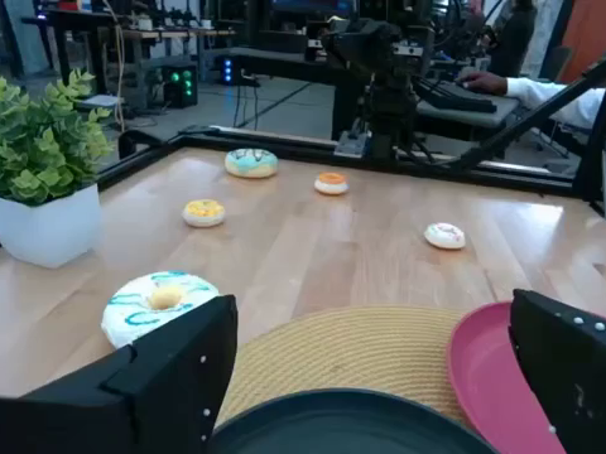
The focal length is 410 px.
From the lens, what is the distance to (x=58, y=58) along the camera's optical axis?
3.52 meters

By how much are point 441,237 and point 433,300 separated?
0.12m

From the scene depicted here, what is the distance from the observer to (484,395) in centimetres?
27.6

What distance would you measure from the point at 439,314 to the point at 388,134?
1.418ft

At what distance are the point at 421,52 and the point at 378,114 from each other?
0.23 meters

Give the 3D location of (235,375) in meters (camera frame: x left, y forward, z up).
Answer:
(0.048, 0.292, -0.105)

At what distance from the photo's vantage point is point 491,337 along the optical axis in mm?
328

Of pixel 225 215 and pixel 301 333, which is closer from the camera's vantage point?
pixel 301 333

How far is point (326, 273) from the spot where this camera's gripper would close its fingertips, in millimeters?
316

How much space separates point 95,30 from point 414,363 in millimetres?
4076

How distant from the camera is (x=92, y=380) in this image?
6.4 centimetres

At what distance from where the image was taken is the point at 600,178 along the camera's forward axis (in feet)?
2.13

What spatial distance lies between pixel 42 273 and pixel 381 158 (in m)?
0.54

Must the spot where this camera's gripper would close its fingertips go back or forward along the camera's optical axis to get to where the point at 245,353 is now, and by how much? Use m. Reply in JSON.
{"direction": "forward", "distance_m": 0.204}

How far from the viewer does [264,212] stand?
21.58 inches

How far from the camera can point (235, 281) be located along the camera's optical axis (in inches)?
15.80

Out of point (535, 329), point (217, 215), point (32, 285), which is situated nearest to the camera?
point (535, 329)

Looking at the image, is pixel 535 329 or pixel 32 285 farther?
pixel 32 285

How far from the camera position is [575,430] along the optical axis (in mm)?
77

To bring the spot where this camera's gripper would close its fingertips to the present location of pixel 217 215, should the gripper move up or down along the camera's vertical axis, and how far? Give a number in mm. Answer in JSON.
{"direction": "up", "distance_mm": 35}

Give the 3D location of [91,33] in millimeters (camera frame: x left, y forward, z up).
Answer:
(1753, 3525, 1613)

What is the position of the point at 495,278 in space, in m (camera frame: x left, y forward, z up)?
(-0.211, 0.433, -0.056)

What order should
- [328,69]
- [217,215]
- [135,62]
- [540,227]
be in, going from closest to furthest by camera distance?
[217,215] → [540,227] → [328,69] → [135,62]

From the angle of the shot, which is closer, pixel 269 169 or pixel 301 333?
pixel 301 333

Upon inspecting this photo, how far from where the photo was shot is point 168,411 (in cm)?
7.2

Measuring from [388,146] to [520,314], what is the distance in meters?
0.66

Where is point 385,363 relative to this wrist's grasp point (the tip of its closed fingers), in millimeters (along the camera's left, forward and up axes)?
(-45, 198, -84)
